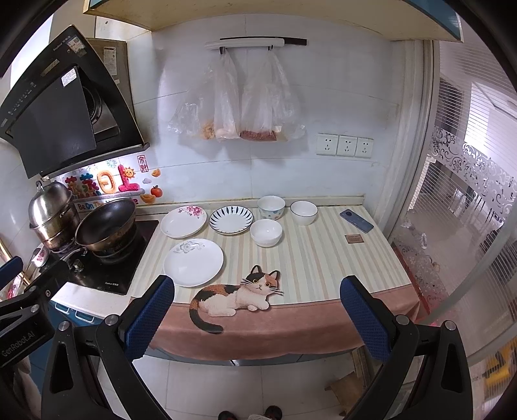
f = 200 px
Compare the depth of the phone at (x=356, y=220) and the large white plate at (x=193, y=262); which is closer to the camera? large white plate
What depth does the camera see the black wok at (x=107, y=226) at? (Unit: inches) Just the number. 26
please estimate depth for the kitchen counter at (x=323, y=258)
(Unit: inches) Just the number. 25
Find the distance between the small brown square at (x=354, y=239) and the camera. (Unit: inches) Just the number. 28
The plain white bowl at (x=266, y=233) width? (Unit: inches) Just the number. 5
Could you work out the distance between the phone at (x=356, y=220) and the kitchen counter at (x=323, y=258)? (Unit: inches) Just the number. 11
